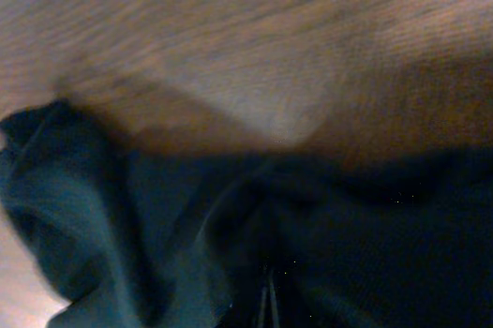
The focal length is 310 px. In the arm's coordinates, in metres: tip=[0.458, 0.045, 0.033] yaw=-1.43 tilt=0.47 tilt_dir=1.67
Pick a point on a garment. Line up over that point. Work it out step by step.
Garment: at (414, 247)
Spot straight below the gripper: (308, 220)
Gap right in the picture ≈ 0.039 m
Gap up in the picture ≈ 0.013 m (measured in the arm's xy plane; from this camera angle, the point appears below the landing spot)
Picture right, in the arm's axes = (cos(yaw), sin(yaw)) = (cos(-1.43), sin(-1.43)) = (0.140, -0.990)
Picture up, in the arm's axes = (-sin(yaw), cos(yaw)) = (0.990, 0.140)
Move = gap right * picture right + gap up * picture up = 0.039 * (0.140, -0.990) + 0.013 * (0.990, 0.140) = (0.018, -0.037) m
New position = tip + move = (0.458, 0.045) + (0.018, -0.037) = (0.476, 0.008) m
Length of the move = sqrt(0.018^2 + (-0.037)^2) = 0.041 m
Already lined up (within 0.02 m)? 0.041 >= 0.02, so no
